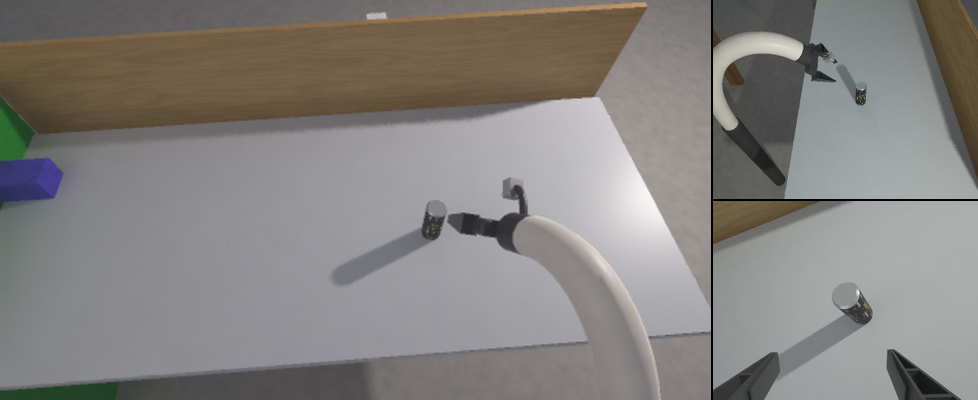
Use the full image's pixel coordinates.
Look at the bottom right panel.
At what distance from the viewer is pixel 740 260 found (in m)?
0.662

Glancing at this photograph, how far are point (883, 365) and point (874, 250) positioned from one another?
301mm

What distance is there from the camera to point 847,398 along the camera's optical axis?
0.351 meters

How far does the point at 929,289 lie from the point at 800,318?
34.0cm

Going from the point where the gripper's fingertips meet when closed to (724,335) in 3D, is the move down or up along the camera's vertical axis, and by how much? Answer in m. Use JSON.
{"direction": "down", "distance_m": 0.070}

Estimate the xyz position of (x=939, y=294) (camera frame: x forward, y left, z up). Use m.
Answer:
(0.362, -0.210, 0.013)

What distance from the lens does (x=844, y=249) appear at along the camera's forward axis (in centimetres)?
50.0

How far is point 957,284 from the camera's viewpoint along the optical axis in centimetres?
35.7

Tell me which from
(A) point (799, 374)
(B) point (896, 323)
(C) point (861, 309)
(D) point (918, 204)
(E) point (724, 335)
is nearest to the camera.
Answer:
(C) point (861, 309)

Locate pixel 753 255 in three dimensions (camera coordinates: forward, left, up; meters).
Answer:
(0.644, 0.363, 0.175)

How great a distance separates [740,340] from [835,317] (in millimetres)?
327

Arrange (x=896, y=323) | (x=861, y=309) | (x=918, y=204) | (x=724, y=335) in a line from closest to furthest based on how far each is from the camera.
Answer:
(x=861, y=309) < (x=896, y=323) < (x=918, y=204) < (x=724, y=335)

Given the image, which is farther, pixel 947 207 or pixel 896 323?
pixel 947 207

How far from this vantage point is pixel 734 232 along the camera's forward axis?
0.777 meters

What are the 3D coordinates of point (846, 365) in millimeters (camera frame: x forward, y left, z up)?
(377, -1, -150)

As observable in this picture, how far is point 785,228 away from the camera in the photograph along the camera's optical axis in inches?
25.10

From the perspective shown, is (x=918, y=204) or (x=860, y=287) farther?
(x=918, y=204)

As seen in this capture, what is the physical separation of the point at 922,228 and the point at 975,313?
25.1 cm

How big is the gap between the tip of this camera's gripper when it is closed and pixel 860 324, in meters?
0.272

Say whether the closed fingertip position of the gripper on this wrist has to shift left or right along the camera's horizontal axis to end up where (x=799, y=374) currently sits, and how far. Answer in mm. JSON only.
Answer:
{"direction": "left", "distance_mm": 107}

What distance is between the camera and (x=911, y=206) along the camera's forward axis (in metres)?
0.472

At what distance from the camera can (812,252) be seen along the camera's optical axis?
0.540m

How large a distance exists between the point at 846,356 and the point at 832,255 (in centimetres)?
30.0

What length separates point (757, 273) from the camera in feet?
1.966

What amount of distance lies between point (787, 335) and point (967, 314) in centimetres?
43.7

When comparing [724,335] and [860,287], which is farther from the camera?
[724,335]

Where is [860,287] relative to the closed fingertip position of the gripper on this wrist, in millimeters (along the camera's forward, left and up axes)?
(310, -48, 81)
